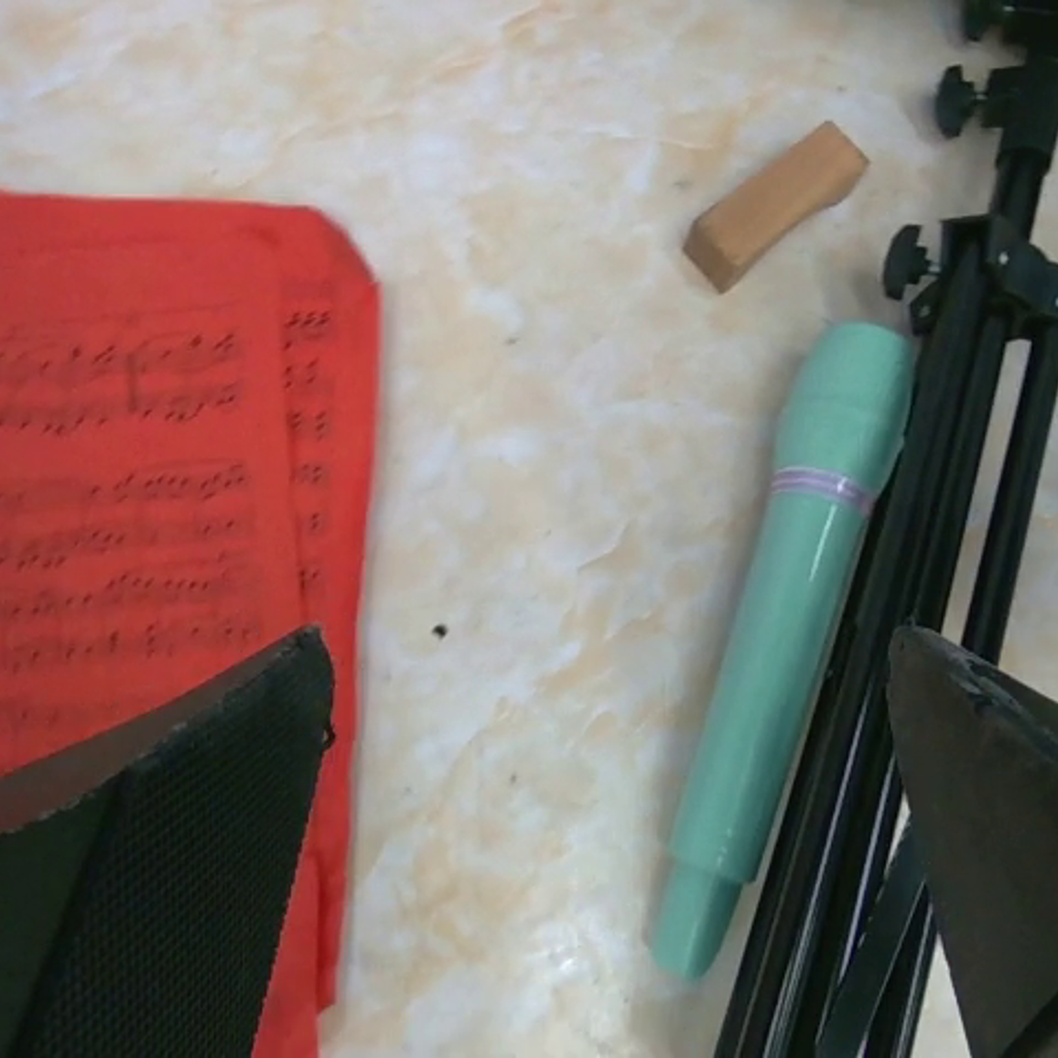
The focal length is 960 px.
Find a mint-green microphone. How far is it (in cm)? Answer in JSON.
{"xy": [845, 408], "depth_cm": 33.3}
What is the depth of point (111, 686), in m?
0.322
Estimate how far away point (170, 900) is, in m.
0.093
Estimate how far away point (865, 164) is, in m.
0.378
